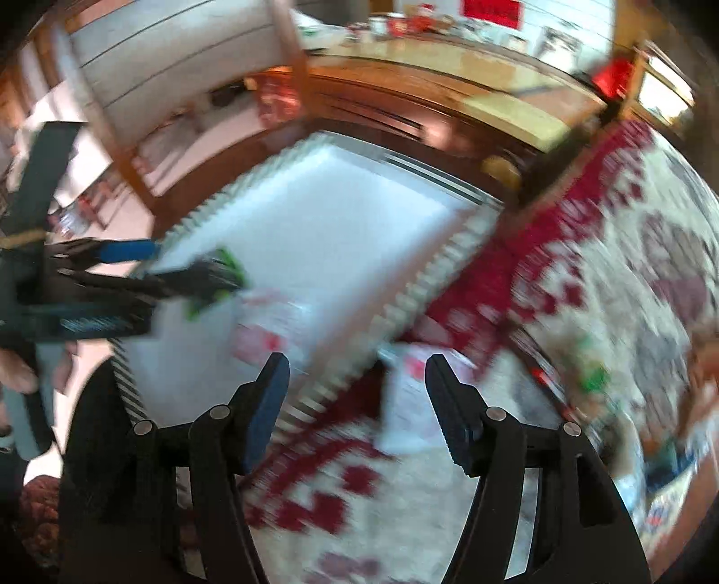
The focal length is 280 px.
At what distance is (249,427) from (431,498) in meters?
0.142

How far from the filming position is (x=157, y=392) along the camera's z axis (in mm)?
176

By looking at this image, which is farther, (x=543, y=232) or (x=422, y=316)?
(x=543, y=232)

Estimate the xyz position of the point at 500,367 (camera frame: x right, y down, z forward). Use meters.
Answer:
(0.106, 0.054, 0.180)

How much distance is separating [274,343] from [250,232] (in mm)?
139

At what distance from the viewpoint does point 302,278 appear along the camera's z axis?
22.4cm

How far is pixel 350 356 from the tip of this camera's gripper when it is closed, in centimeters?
2.1

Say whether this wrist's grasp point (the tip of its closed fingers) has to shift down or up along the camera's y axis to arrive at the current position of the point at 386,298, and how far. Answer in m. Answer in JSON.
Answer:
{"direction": "up", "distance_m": 0.034}

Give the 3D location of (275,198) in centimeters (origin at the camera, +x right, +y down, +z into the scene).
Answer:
(-8.9, -10.6, 28.6)

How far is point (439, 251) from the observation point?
0.221 m

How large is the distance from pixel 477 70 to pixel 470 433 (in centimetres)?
84.0

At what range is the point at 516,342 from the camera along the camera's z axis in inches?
7.23

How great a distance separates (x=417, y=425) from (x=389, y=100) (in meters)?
0.666

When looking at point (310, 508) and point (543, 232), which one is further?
point (543, 232)

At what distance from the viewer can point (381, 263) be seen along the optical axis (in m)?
0.223

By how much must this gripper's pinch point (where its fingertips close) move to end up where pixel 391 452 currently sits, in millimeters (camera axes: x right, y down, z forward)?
(22, 68, 32)

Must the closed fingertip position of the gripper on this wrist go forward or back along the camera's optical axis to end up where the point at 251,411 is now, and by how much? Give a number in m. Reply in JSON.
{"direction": "back", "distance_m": 0.052}

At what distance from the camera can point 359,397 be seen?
0.189 meters

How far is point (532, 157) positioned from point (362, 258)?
0.401 meters

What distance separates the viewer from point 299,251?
24.1 centimetres

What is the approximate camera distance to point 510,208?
0.830ft

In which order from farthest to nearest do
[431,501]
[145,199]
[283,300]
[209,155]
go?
[209,155]
[145,199]
[283,300]
[431,501]

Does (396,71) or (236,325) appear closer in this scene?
(236,325)

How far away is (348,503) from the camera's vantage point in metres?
0.146

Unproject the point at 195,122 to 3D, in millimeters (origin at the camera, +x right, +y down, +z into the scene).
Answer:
(-1199, -1285, 1520)

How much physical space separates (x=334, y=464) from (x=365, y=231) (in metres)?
0.192

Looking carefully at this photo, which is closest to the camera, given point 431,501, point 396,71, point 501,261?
point 431,501
